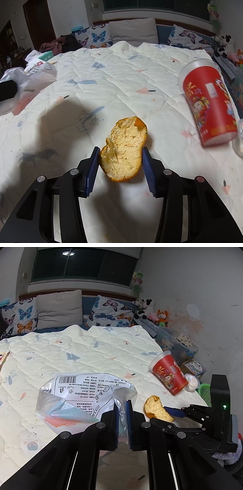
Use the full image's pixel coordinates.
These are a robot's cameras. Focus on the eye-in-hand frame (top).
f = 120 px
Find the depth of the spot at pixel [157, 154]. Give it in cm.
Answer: It's 13.7 centimetres away.
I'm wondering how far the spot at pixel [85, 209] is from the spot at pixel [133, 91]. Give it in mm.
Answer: Best guess: 210 millimetres.
